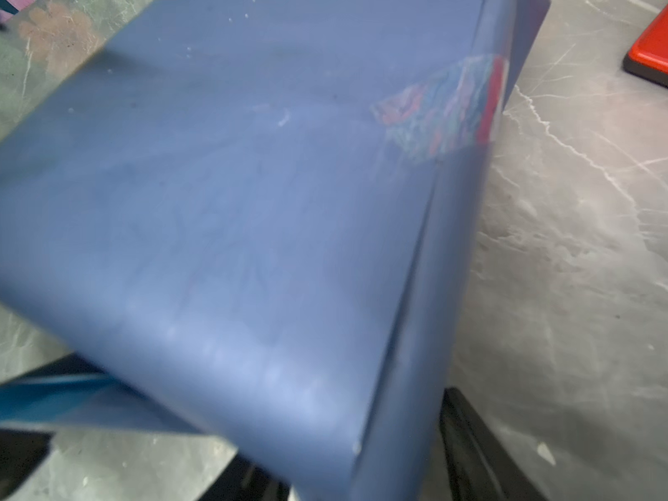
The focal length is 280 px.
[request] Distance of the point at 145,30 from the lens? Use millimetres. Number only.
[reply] 105
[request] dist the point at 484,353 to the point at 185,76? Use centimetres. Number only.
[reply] 13.2
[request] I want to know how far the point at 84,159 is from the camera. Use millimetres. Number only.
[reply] 76
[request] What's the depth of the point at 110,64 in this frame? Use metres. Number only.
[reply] 0.096
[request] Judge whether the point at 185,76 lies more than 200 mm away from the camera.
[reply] No
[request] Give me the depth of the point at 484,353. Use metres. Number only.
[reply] 0.103
